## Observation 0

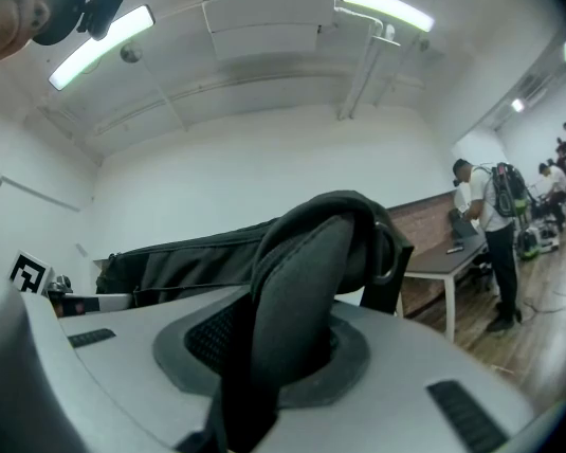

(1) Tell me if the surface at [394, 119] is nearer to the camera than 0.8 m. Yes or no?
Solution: no
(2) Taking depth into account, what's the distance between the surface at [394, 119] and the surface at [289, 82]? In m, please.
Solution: 1.62
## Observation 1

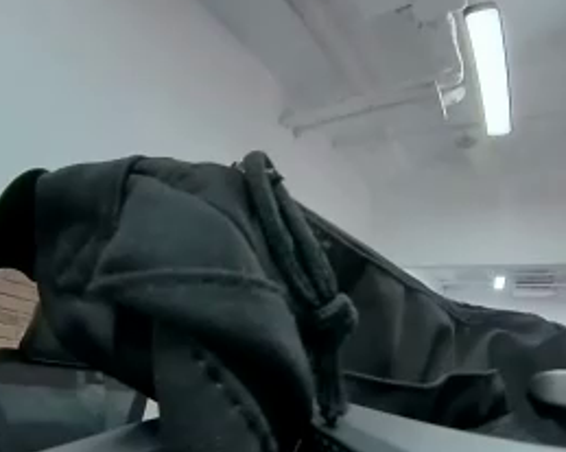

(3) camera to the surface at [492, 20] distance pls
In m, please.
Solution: 1.36
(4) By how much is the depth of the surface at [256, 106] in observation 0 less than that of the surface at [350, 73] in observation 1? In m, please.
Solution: 0.56
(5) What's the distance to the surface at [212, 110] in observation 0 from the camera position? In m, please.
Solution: 1.48
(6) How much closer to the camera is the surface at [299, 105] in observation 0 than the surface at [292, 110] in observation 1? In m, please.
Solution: 0.64
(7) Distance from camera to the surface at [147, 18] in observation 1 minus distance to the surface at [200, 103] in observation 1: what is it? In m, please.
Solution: -0.28
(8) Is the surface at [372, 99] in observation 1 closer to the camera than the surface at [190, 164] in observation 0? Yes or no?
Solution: no
